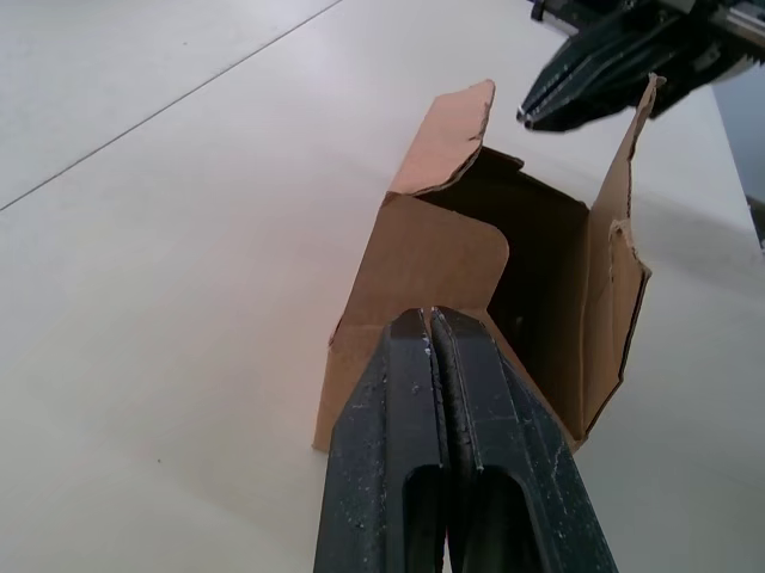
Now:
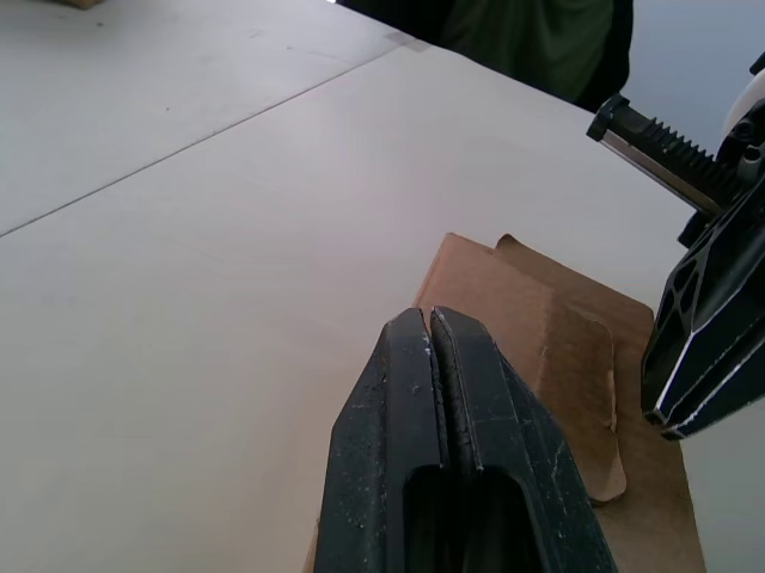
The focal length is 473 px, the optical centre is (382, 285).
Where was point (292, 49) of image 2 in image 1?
out of view
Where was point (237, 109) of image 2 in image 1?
[248, 40]
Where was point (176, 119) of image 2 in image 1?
[194, 54]
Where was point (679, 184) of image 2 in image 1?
moved
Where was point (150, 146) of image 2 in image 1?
[174, 81]
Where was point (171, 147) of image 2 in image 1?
[193, 81]
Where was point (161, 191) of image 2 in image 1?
[191, 124]
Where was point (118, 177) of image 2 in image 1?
[152, 112]
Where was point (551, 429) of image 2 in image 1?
on the gripper
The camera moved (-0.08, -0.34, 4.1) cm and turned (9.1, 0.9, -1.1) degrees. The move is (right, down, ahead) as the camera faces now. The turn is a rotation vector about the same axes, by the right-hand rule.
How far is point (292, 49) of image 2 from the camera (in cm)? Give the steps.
Match in image 1: out of view, so can't triangulate
Estimated depth ≈ 43.0 cm
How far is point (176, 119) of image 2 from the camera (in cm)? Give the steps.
Match in image 1: (194, 54)
Lens distortion: small
Without the rotation = (194, 54) rotated by (-9.1, -0.9, 1.1) degrees = (201, 137)
Shift in x = 201 − 176 = 25 px
Pixels from centre = 201 − 382 = -181 px
Depth = (focal length × move right − pixels from centre × move ahead) ÷ shift = (473 × (-0.08) − (-181) × 4.1) ÷ 25 = (-37.84 − (-742.1)) ÷ 25 = 704.26 ÷ 25 = 28.2 cm
